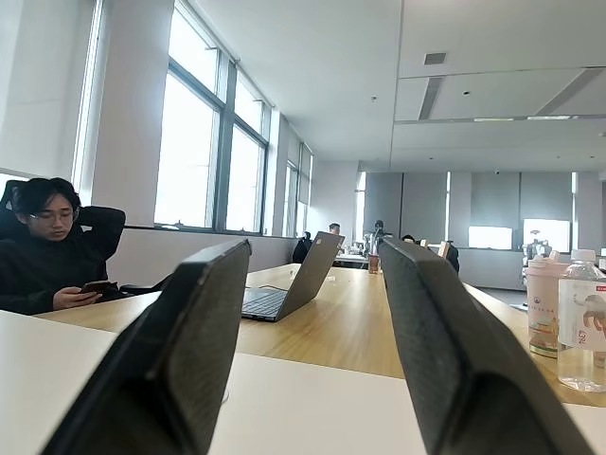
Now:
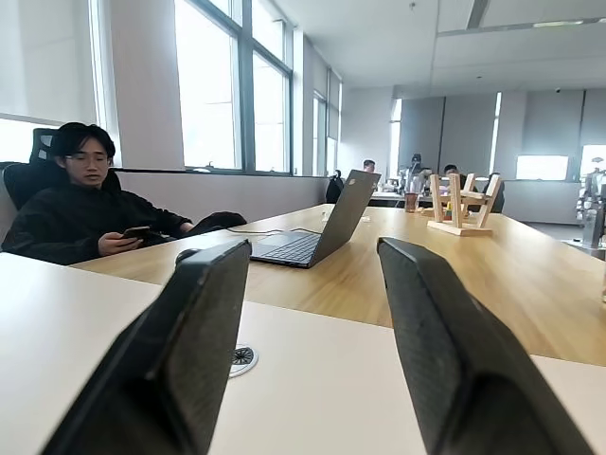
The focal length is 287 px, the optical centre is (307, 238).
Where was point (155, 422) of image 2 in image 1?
on the gripper
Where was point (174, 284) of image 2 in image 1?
on the gripper
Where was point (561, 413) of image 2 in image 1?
on the gripper
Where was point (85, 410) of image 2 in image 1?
on the gripper
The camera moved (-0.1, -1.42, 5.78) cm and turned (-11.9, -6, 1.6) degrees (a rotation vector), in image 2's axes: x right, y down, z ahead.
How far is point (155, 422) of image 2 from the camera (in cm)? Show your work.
In image 1: it moves with the camera, so can't triangulate
Estimated depth ~ 5.7 cm
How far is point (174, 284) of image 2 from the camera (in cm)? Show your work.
In image 1: it moves with the camera, so can't triangulate
Estimated depth ~ 6.5 cm
